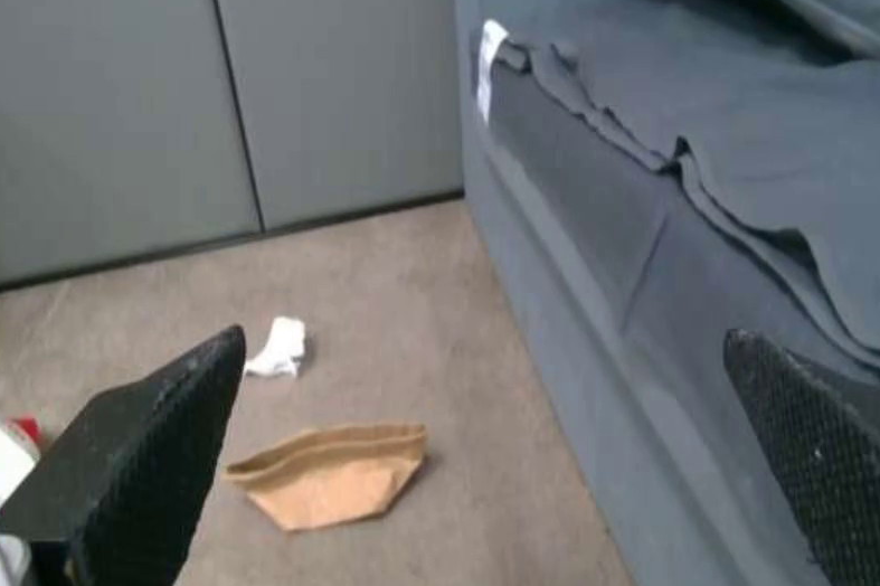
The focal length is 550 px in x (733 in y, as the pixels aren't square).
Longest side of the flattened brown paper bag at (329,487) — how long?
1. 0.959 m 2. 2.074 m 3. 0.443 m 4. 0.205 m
4.
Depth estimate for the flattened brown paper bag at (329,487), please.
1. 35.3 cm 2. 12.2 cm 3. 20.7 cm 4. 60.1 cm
4.
